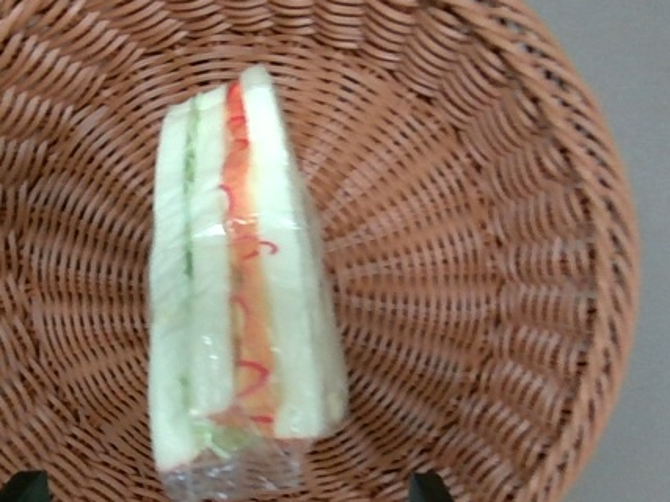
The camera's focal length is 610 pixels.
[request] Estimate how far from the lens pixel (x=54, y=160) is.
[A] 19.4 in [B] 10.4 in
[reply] B
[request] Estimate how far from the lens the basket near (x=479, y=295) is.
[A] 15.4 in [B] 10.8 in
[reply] B
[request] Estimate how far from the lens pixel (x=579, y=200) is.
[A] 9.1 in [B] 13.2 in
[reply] A
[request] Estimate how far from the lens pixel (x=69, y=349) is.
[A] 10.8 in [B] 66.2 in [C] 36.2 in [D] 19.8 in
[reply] A
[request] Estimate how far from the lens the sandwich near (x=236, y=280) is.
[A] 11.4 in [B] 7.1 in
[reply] B
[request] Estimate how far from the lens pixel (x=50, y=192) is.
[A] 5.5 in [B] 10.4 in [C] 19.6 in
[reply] B
